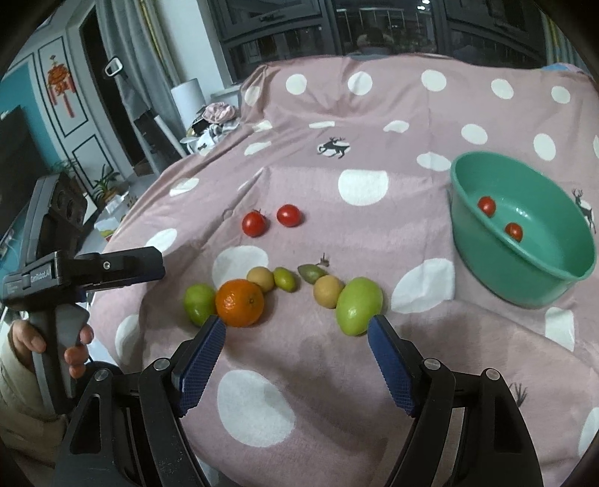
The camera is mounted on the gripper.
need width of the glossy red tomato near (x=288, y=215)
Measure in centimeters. about 3.1 cm
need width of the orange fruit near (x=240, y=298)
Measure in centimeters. about 4.2 cm
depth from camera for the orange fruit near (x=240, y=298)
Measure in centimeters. about 18.6 cm
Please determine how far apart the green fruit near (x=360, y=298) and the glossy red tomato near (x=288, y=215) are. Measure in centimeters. about 15.0 cm
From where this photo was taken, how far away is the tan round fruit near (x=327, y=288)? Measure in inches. about 7.7 in
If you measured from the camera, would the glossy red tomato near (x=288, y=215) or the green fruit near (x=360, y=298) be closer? the green fruit
